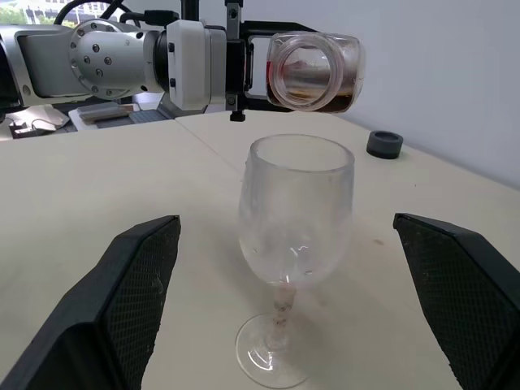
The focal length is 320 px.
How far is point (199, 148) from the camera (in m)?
0.627
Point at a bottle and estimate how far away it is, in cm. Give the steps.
Position in the image: (314, 73)
Edges: (266, 69), (363, 74)
Apparent size = √((363 - 266)² + (74 - 69)²) = 97 px
True size ≈ 6.2 cm
Distance = focal length × true size / apparent size = 320 × 6.2 / 97 = 20.5 cm
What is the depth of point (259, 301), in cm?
30.6
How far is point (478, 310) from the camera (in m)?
0.066
